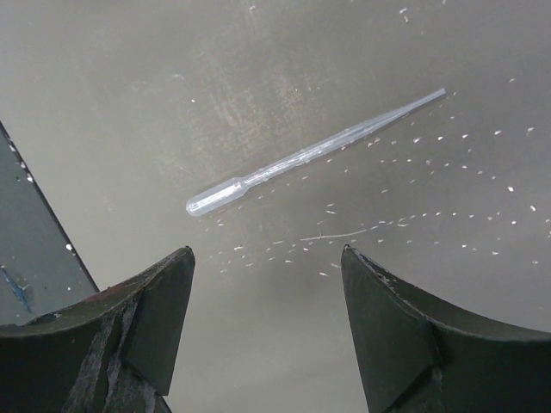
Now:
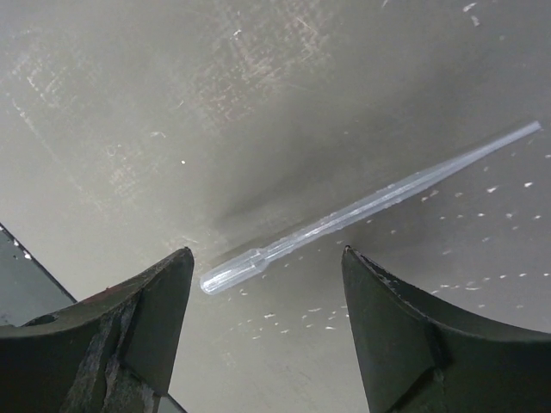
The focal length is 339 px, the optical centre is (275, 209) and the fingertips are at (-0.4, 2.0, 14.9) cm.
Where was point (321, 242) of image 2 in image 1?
[291, 176]
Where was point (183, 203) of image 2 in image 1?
[185, 136]
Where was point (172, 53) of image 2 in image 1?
[203, 16]
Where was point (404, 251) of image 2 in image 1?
[353, 188]
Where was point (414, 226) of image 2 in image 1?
[362, 167]
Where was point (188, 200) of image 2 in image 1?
[189, 133]
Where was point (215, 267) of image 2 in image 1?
[201, 192]
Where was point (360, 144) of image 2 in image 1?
[326, 95]
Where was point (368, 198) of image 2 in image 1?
[329, 139]
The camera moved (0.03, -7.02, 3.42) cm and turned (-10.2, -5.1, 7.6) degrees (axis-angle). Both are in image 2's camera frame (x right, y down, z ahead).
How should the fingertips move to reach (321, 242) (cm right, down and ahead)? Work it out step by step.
Match in image 1: (291, 176)
Lens distortion: small
Corrected for the turn = (291, 176) rotated by (10.2, 5.1, -7.6) degrees = (314, 109)
Disparity in y = 109 − 242 = -133 px
Pixels from centre = 109 − 209 = -100 px
Depth = (focal length × move down − pixels from centre × move ahead) / disparity = (339 × (-7.02) − (-100) × 3.42) / (-133) = (-2379.78 − (-342)) / (-133) = -2037.78 / (-133) = 15.3 cm
Right of the camera = (x − centre x) × depth / focal length = (321 − 275) × 15.3 / 339 = 2.1 cm
Down from the camera = (y − centre y) × depth / focal length = (242 − 209) × 15.3 / 339 = 1.5 cm
Offset = (right, down, depth) − fingertips = (2.1, 1.5, 15.3) − (-0.4, 2.0, 14.9) = (2.5, -0.5, 0.4) cm
Between the fingers? maybe
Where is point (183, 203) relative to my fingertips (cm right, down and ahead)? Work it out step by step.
Match in image 1: (185, 136)
Lens distortion: small
Corrected for the turn = (185, 136) rotated by (10.2, 5.1, -7.6) degrees = (200, 83)
Disparity in y = 83 − 203 = -120 px
Pixels from centre = 83 − 209 = -126 px
Depth = (focal length × move down − pixels from centre × move ahead) / disparity = (339 × (-7.02) − (-126) × 3.42) / (-120) = (-2379.78 − (-430.92)) / (-120) = -1948.86 / (-120) = 16.2 cm
Right of the camera = (x − centre x) × depth / focal length = (183 − 275) × 16.2 / 339 = -4.4 cm
Down from the camera = (y − centre y) × depth / focal length = (203 − 209) × 16.2 / 339 = -0.3 cm
Offset = (right, down, depth) − fingertips = (-4.4, -0.3, 16.2) − (-0.4, 2.0, 14.9) = (-4.0, -2.3, 1.3) cm
Between the fingers? no
